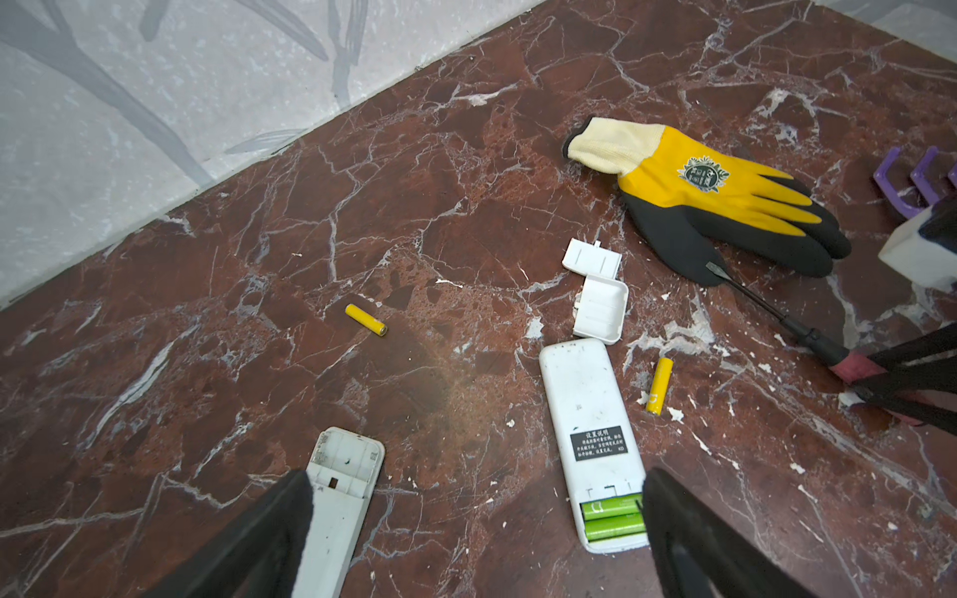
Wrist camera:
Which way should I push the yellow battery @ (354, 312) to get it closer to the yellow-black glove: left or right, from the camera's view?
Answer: right
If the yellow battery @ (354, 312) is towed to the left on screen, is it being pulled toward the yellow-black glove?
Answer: no
